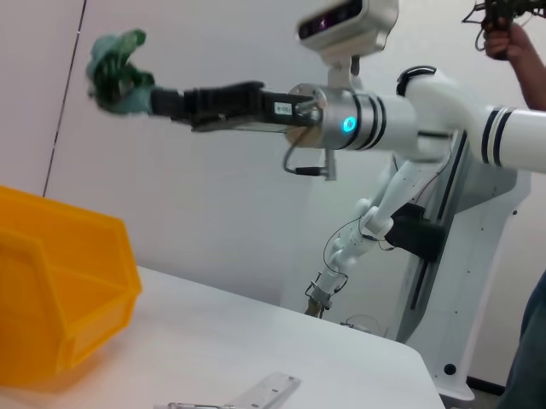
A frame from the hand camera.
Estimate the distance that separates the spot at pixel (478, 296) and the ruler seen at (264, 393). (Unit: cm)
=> About 162.5 centimetres
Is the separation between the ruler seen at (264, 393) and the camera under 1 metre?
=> Yes
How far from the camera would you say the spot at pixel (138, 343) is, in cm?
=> About 52.2 centimetres
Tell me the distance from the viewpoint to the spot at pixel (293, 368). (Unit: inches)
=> About 21.9 inches
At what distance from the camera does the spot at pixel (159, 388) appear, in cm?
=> About 44.8 centimetres
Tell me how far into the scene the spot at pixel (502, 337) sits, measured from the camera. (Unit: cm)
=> About 260.1 centimetres
